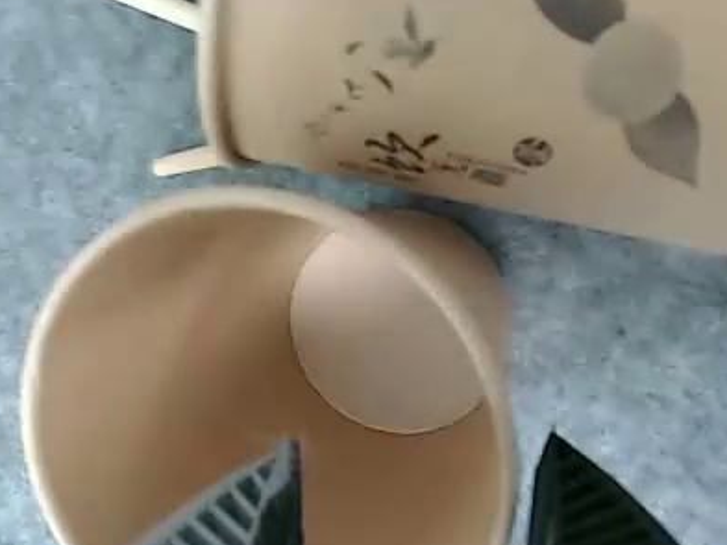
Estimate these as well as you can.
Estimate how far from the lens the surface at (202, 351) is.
About 17.7 centimetres from the camera.
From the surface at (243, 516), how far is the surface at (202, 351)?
Looks like 7.2 centimetres.
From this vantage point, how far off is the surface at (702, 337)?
Maybe 17.8 centimetres.
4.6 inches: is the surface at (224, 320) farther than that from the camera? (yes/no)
yes
